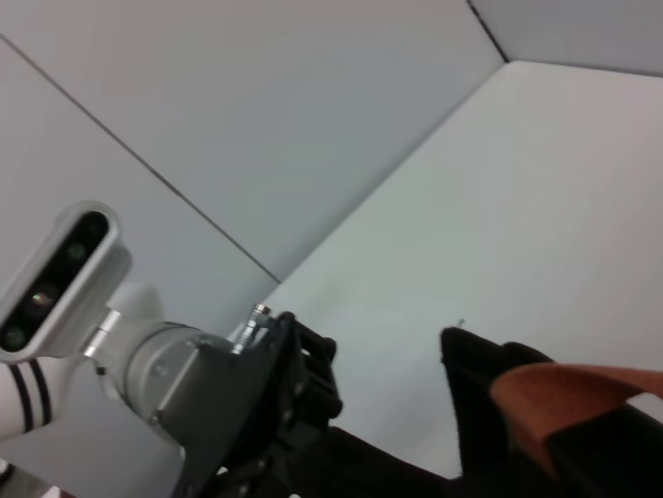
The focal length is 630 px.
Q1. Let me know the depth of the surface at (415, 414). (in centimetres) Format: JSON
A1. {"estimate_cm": 49.4}

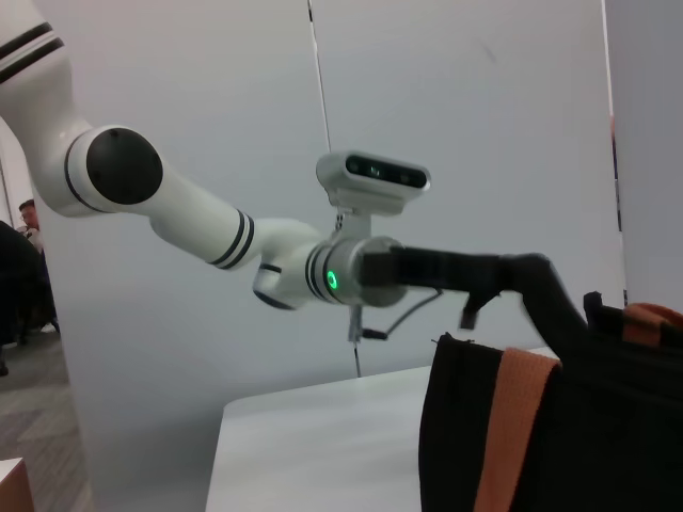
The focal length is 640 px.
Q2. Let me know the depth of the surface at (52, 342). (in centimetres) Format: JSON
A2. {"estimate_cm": 468.8}

